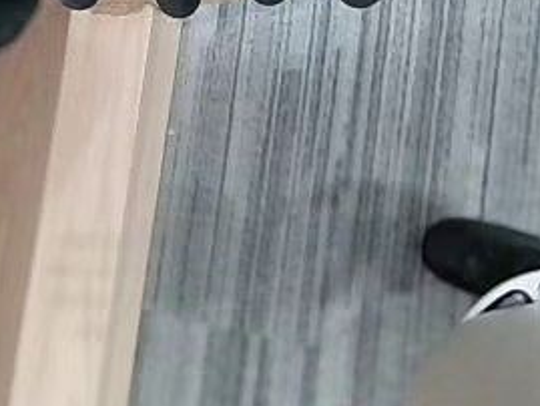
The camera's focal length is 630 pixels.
**Question:** What is the distance between the camera and the spot at pixel (x=308, y=27)? Report lengths in centimetres. Reply in plain English.
**Answer:** It's 65.7 cm away.

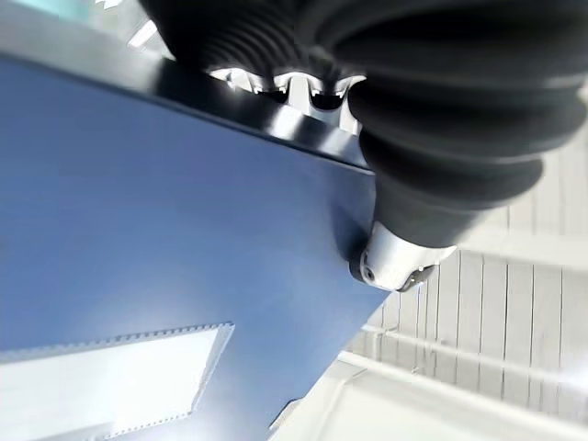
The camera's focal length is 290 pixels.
**Question:** What is the distance between the camera and the spot at pixel (x=288, y=294)? Report lengths in centimetres. Reply in plain English.
**Answer:** It's 11.9 cm away.

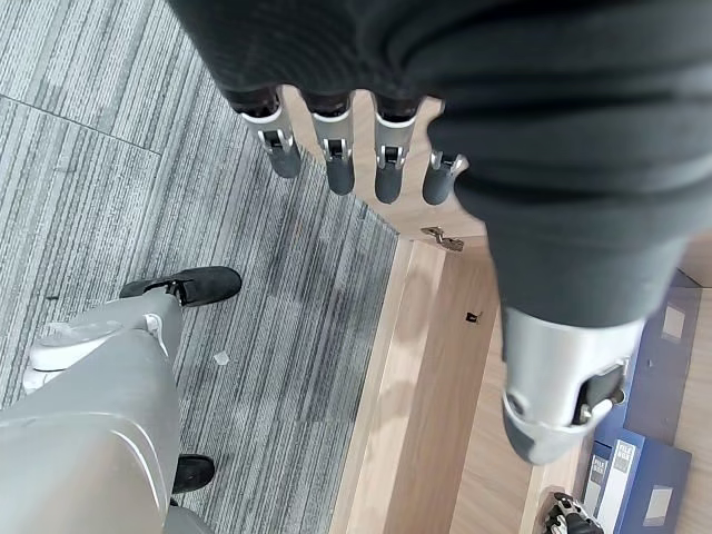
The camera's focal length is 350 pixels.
**Question:** What is the distance between the camera and the spot at pixel (x=511, y=395)? Report lengths in centimetres. Reply in plain English.
**Answer:** It's 9.3 cm away.

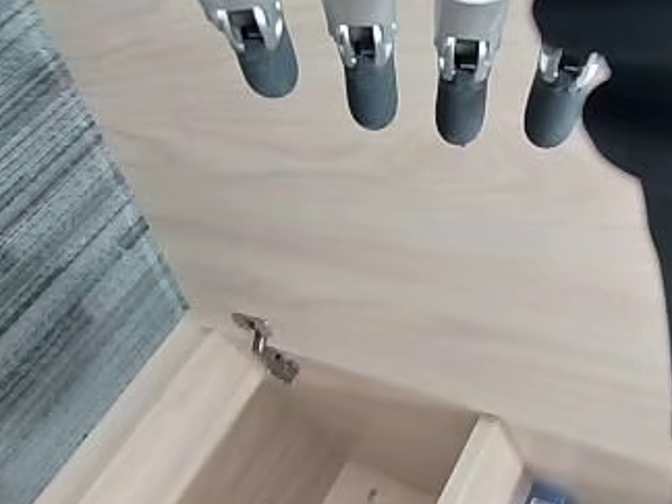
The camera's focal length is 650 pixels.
**Question:** What is the distance between the camera and the spot at pixel (x=482, y=164)? Report lengths in centimetres. Reply in plain English.
**Answer:** It's 38.1 cm away.

